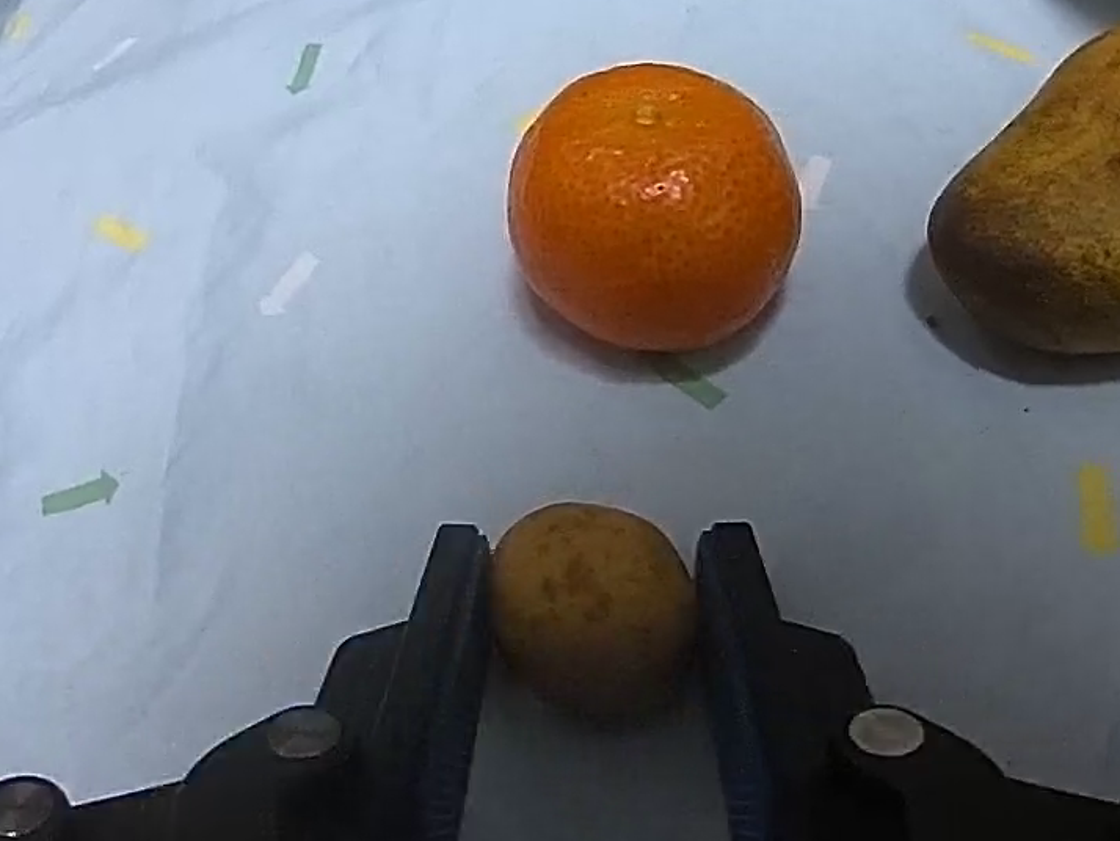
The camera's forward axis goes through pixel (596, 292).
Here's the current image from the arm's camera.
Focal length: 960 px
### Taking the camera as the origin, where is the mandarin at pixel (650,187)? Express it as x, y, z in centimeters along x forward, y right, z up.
(13.2, 0.8, 1.6)

